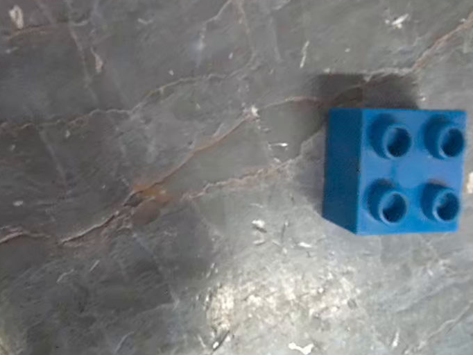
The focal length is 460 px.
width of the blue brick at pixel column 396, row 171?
37 millimeters wide.
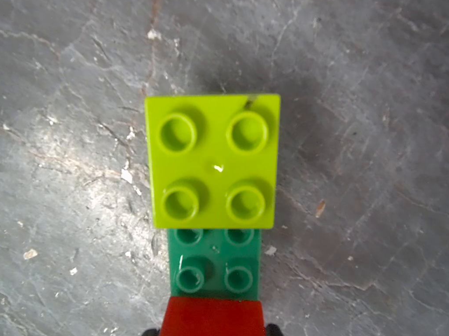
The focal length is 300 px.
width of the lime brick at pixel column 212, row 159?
34 millimeters wide.
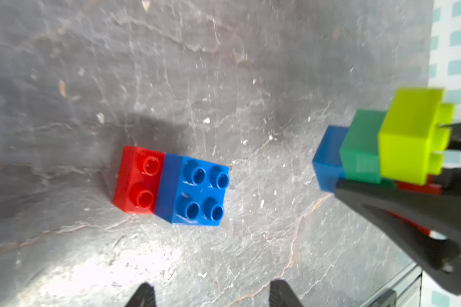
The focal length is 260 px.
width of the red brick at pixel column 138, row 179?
23 millimeters wide.
